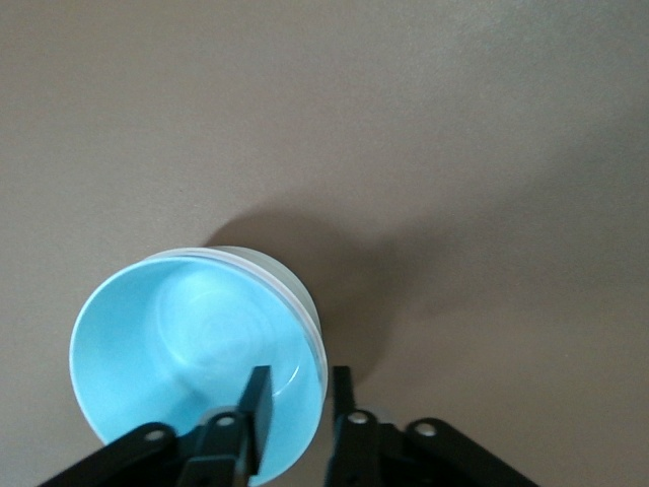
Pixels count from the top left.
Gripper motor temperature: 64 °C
1. remaining gripper advance to the blue bowl @ 194,356?
1.8 inches.
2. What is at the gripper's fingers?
The rim of a round, open container with a light blue inside is between the fingers.
3. What's the sideways correction so the jaws line up with the blue bowl @ 194,356?
Left: 2.4 inches.
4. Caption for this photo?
Black gripper at a container's rim
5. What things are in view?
A round container with a light blue inside and a pale outside, two black gripper fingers, and a plain greyish-brown surface with a shadow.
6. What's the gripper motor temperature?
The gripper motor is at 64 °C.
